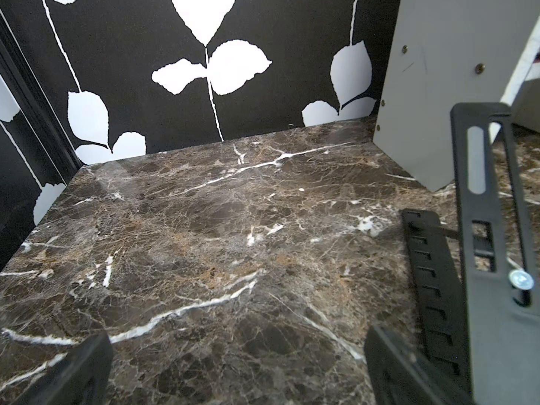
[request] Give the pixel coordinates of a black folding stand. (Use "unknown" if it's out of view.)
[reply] <482, 256>
